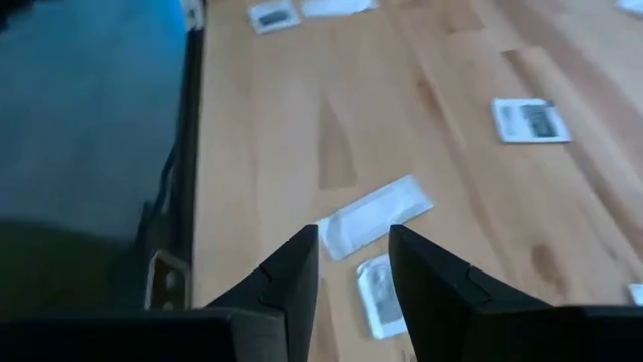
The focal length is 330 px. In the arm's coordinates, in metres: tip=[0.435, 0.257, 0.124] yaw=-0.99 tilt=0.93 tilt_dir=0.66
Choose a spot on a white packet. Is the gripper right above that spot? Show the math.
White packet: at (358, 224)
Going straight down, the gripper lands at: (363, 310)
Offset right in the picture ~ 0.000 m
Offset up in the picture ~ 0.061 m
Picture right, in the arm's axes = (cos(yaw), sin(yaw)) = (cos(-0.99), sin(-0.99)) = (0.549, -0.836)
Picture up, in the arm's axes = (-sin(yaw), cos(yaw)) = (0.836, 0.549)
Move = offset right * picture right + offset up * picture up = 0.000 * (0.549, -0.836) + 0.061 * (0.836, 0.549) = (0.051, 0.033) m
Target = tip + move = (0.435, 0.257) + (0.051, 0.033) = (0.486, 0.290) m
Length of the move = sqrt(0.051**2 + 0.033**2) = 0.061 m
Lined up (within 0.02 m)? 0.061 >= 0.02, so no
